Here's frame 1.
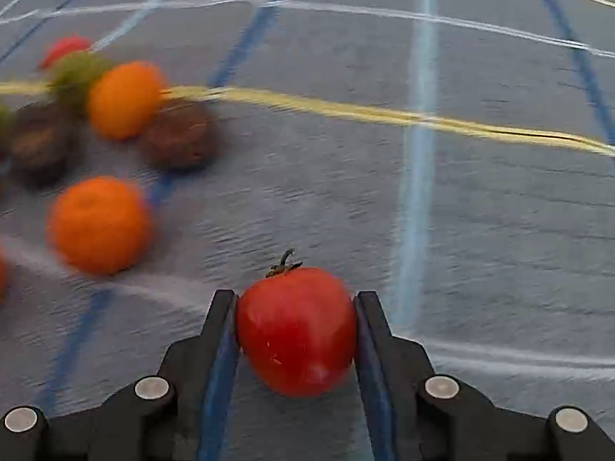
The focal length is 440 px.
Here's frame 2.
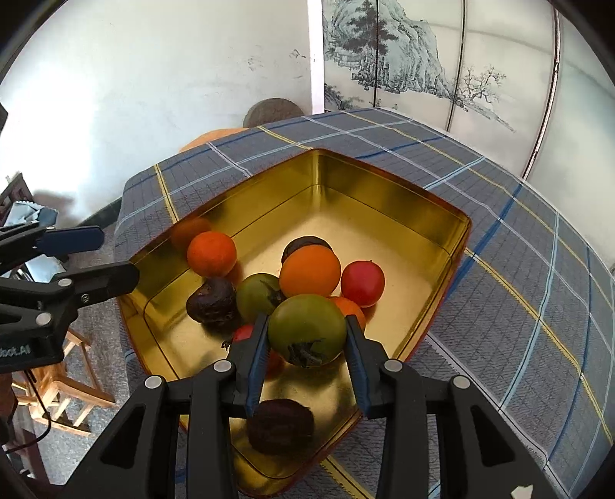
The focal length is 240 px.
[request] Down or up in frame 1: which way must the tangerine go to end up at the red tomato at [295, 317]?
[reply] down
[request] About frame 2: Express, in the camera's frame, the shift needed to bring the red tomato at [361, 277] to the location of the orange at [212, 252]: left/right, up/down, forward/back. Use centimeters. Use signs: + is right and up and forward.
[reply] (-10.6, +1.8, +1.5)
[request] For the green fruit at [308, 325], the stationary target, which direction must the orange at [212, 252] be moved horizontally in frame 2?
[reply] right
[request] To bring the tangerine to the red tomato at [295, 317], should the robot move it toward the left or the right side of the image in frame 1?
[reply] right
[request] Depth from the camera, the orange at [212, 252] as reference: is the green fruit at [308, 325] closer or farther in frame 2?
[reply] closer
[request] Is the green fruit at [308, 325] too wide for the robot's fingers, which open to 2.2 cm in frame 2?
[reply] Yes.
